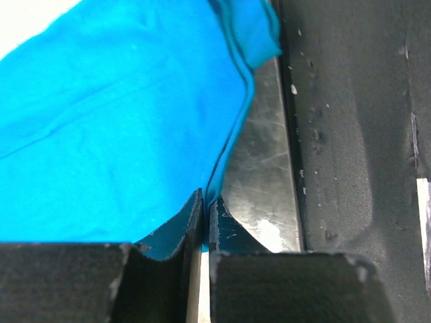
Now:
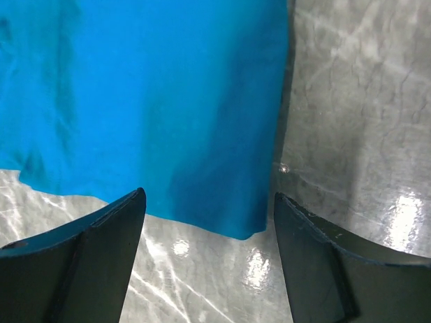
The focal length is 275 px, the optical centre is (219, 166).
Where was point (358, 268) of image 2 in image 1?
on the gripper
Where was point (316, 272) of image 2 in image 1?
on the gripper
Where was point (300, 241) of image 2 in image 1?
on the gripper
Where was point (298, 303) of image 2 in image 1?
on the gripper
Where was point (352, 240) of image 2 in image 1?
on the gripper
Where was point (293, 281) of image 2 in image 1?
on the gripper
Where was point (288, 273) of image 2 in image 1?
on the gripper
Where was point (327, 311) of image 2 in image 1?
on the gripper
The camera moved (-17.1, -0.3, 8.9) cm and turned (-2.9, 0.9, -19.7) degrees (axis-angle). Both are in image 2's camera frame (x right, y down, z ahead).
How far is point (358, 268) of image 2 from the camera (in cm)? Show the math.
In image 1: it moves with the camera, so can't triangulate
Estimated depth ≈ 5.9 cm
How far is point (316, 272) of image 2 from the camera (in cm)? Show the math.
In image 1: it moves with the camera, so can't triangulate
Estimated depth ≈ 8.5 cm
